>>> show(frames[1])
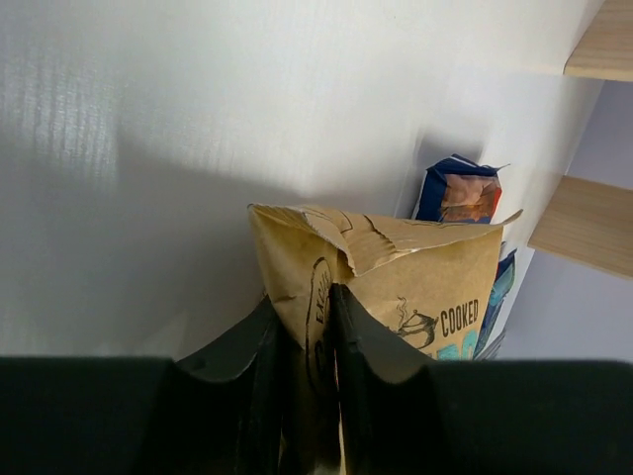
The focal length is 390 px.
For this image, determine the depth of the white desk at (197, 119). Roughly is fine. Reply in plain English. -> 5 inches or so.
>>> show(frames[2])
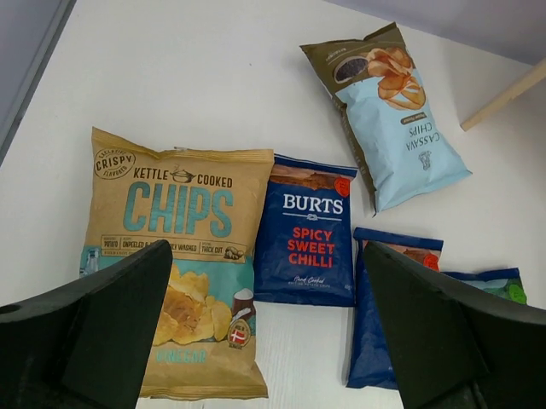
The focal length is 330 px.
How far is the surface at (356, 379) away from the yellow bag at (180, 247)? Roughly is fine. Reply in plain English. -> It's about 10 inches.
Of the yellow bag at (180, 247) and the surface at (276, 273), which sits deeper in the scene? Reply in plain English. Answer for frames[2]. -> The surface at (276, 273) is the farther one.
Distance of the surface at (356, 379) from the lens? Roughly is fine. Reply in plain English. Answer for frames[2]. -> Around 15 inches.
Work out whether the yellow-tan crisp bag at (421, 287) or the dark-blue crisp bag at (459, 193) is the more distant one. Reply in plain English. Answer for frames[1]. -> The dark-blue crisp bag sits farther back.
